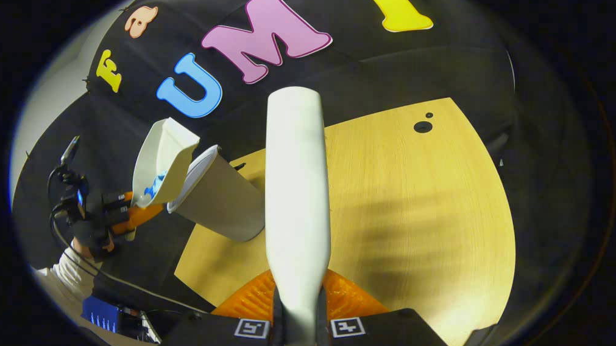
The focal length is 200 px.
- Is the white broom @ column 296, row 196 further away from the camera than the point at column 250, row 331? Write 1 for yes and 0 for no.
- 1
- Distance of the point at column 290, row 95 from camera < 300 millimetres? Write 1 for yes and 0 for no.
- 1
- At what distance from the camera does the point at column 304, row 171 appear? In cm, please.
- About 9.7 centimetres.
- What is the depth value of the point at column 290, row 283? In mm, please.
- About 82 millimetres.
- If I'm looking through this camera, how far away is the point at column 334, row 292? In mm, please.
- About 89 millimetres.
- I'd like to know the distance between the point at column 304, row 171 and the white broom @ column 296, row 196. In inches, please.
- About 0.6 inches.
